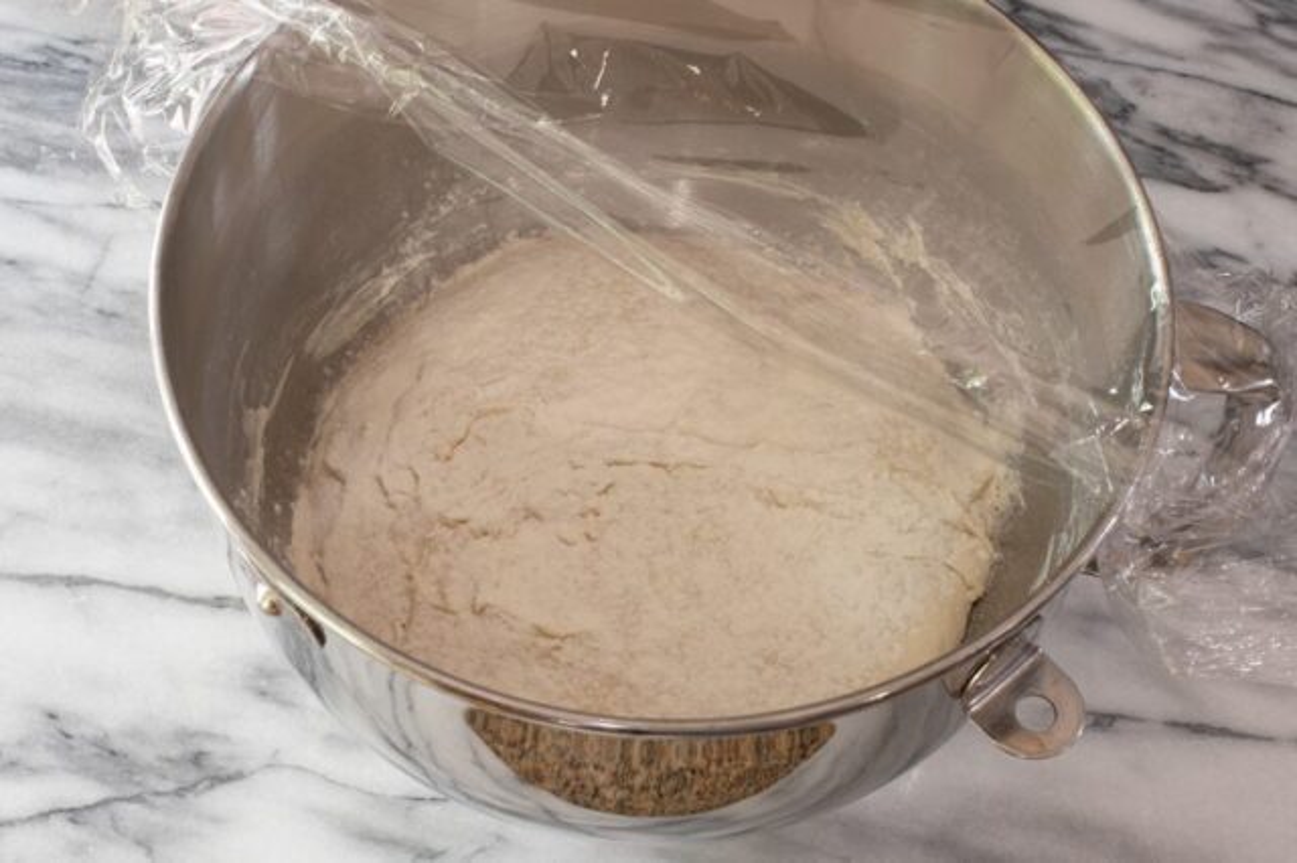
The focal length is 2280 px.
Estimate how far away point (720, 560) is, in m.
0.593
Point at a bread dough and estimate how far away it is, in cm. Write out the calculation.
Location: (637, 495)
Opposite edges: (315, 446), (989, 556)
Size in pixels = √((989 - 315)² + (556 - 446)²) = 683 px
Actual size ≈ 18.1 cm
Distance from the camera = focal length · actual size / size in pixels = 2280 · 18.1 / 683 = 60.4 cm
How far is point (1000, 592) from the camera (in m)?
0.602
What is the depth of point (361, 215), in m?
0.642
